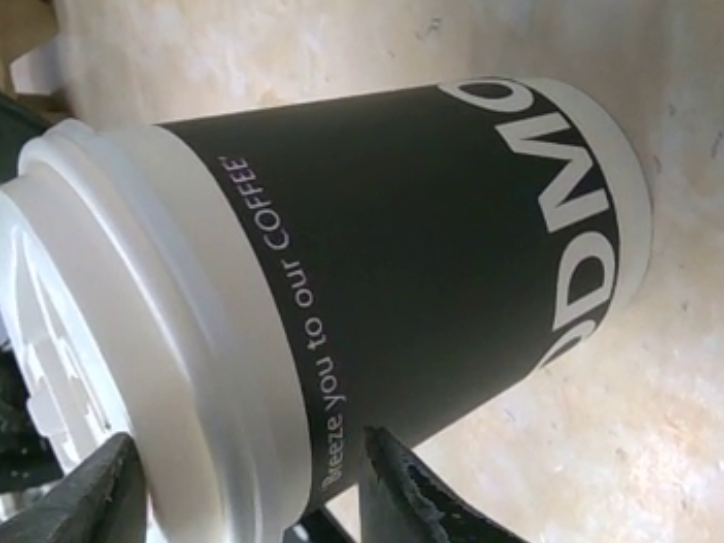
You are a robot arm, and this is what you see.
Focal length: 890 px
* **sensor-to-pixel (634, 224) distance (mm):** 190
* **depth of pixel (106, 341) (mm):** 129
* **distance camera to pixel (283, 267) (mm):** 140
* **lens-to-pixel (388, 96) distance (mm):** 182
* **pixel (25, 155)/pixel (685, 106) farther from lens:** pixel (685, 106)
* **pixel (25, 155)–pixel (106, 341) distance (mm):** 42
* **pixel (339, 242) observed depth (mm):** 148
